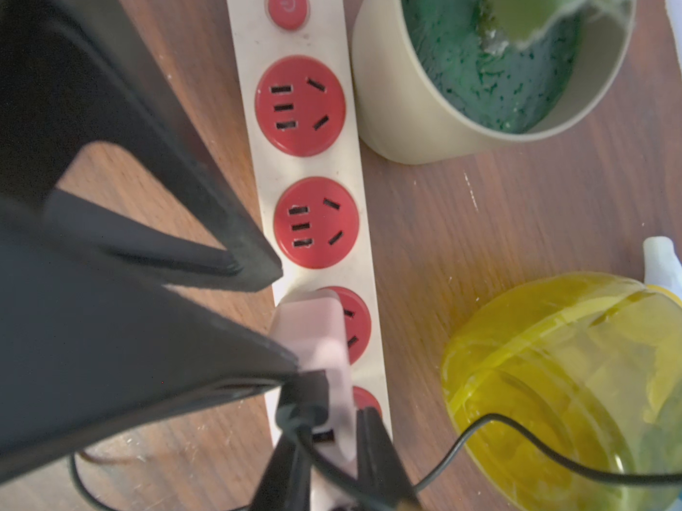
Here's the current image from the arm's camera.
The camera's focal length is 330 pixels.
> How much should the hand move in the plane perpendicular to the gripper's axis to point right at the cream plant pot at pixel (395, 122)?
right by 0.030 m; up by 0.070 m
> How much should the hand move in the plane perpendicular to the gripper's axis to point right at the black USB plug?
left by 0.003 m; up by 0.019 m
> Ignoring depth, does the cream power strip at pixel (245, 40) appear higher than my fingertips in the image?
yes
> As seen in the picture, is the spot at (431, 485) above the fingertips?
no
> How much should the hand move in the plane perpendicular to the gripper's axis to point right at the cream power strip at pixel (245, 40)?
left by 0.030 m; up by 0.097 m
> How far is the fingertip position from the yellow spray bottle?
0.090 m
